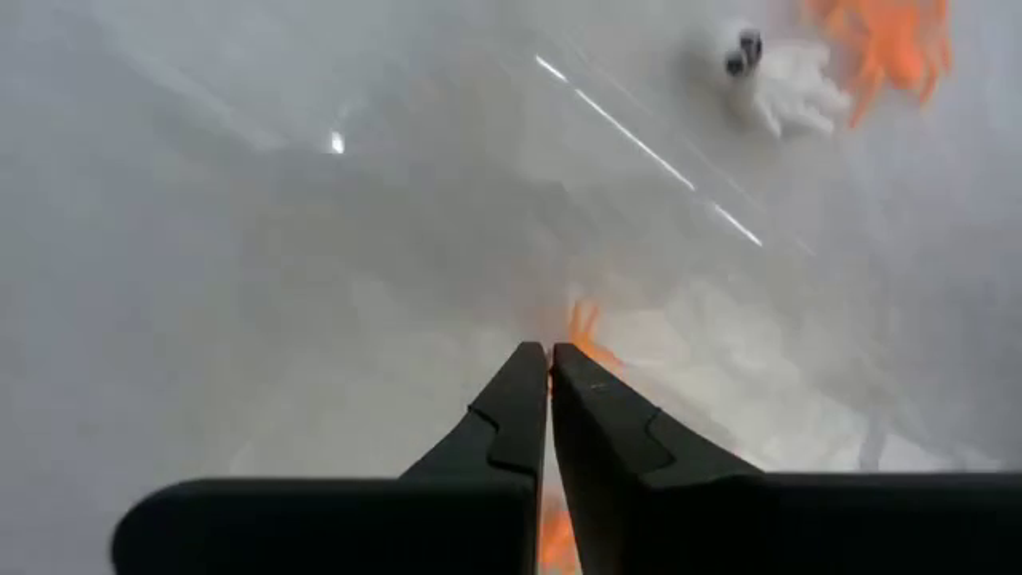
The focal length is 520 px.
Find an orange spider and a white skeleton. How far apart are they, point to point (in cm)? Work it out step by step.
Orange spider: at (899, 40), depth ≈ 11.3 cm
White skeleton: at (775, 87), depth ≈ 10.8 cm
Offset in the image plane ≈ 3.3 cm
Depth offset = 11.3 − 10.8 = 0.5 cm
Straight-line distance = √(offset in the image plane² + depth offset²) = √(3.3² + 0.5²) = 3.3 cm
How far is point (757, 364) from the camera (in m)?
0.139
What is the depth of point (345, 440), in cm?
13.3
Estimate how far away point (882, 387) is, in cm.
14.5
